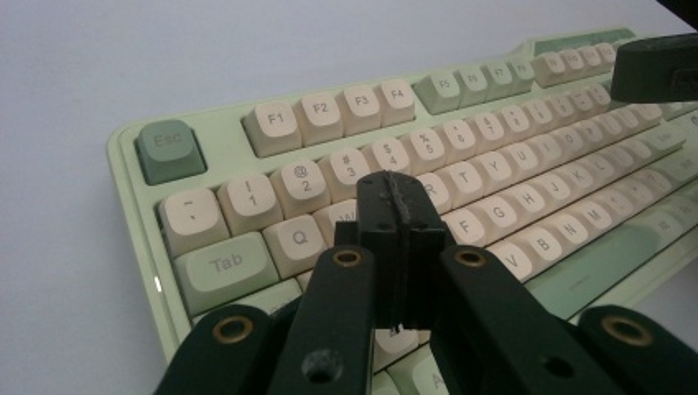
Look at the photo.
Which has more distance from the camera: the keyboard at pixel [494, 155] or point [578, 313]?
keyboard at pixel [494, 155]

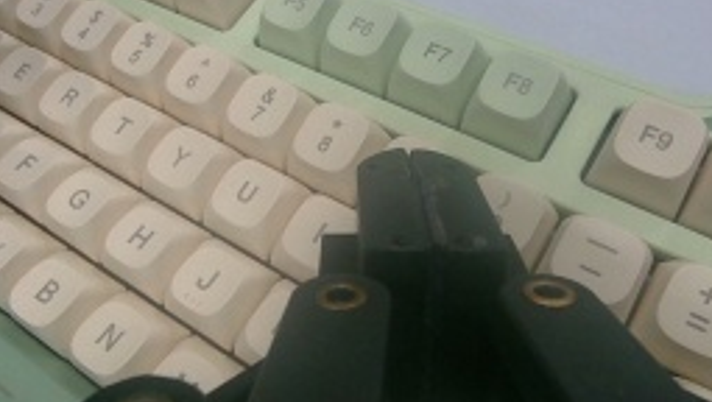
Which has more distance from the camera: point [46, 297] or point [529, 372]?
point [46, 297]

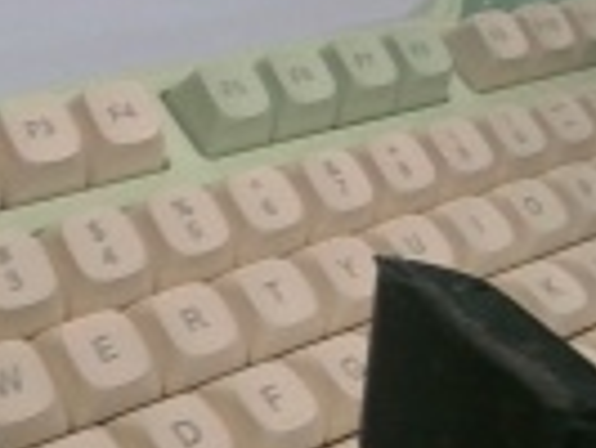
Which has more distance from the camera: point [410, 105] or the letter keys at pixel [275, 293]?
point [410, 105]

